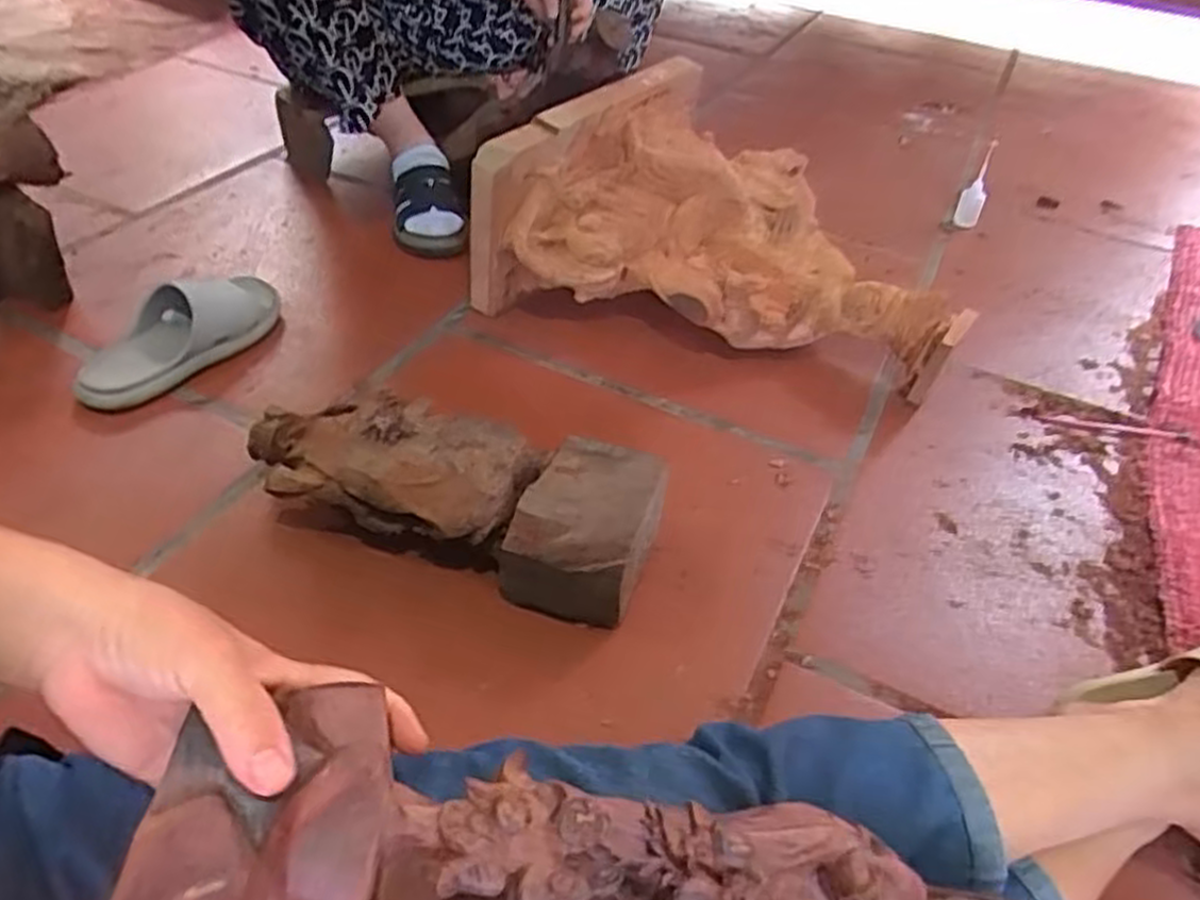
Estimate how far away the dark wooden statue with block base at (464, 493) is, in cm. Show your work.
Opposite edges: (247, 450), (652, 546)
Actual size ≈ 37.3 cm
Size in pixels = sqrt((652 - 247)^2 + (546 - 450)^2) = 416 px
Focal length ≈ 810 px
Depth = focal length * actual size / size in pixels = 810 * 37.3 / 416 = 72.6 cm
